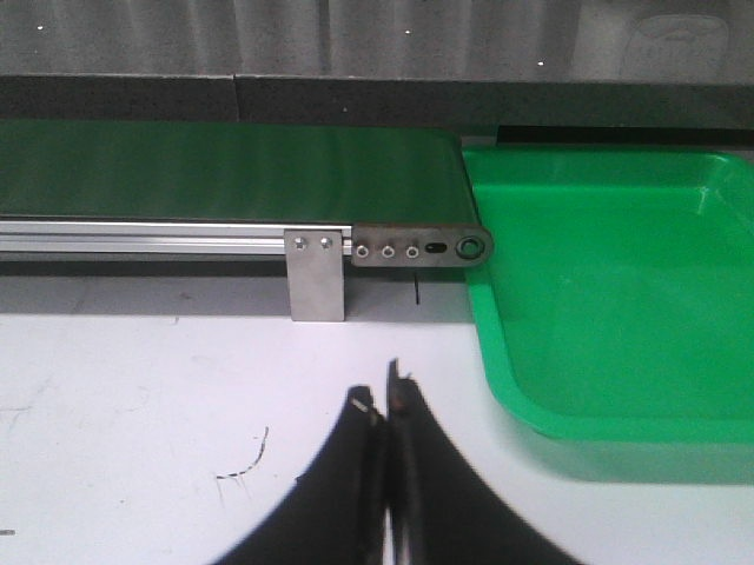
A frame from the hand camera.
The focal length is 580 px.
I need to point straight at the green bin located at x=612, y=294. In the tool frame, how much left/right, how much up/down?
It's 155 mm to the right and 82 mm down in the gripper's frame.
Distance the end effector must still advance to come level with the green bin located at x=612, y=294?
263 mm or so.
